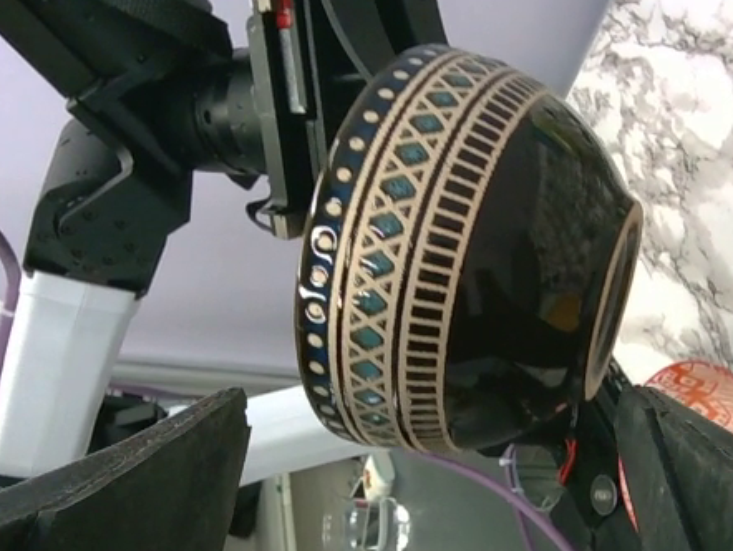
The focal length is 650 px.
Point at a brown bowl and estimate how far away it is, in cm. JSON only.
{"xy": [473, 234], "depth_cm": 13.6}
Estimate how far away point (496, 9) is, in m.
0.610
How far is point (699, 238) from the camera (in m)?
0.453
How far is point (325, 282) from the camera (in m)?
0.138
